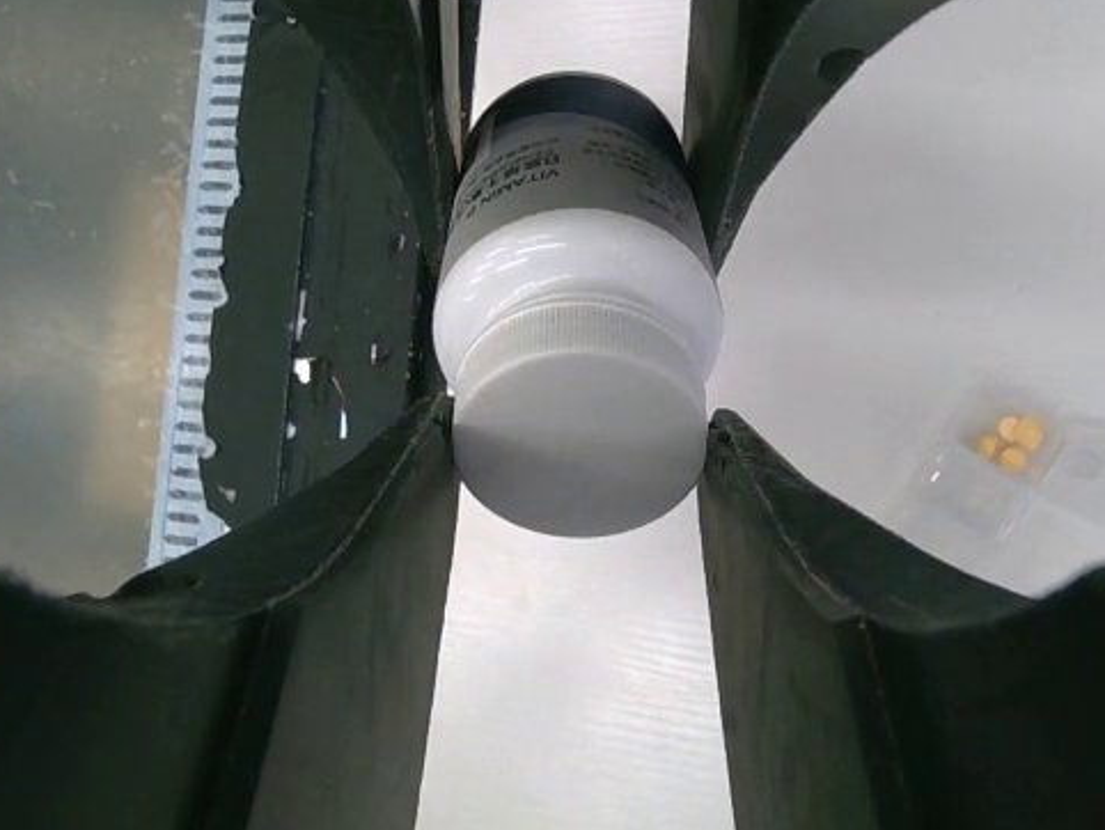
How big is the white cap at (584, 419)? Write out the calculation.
Real size ≈ 3.6 cm
Edge pixels: (457, 419), (704, 419)
Size in the image = 704 - 457 = 247 px
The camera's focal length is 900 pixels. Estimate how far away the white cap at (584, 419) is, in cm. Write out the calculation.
Distance = focal length × real size / size in the image = 900 × 3.6 / 247 = 13.1 cm
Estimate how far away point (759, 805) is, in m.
0.093
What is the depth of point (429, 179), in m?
0.170
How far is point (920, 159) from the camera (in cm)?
39.1
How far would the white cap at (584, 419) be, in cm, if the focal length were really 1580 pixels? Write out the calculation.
Distance = focal length × real size / size in the image = 1580 × 3.6 / 247 = 23.0 cm
